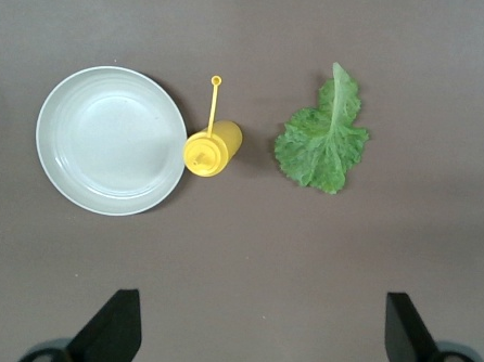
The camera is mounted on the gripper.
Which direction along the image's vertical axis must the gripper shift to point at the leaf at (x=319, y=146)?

The answer is up.

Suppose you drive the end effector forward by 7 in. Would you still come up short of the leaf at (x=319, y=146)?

Yes

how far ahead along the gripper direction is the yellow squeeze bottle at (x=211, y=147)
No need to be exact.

10 in ahead.

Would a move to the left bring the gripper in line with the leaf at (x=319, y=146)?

No

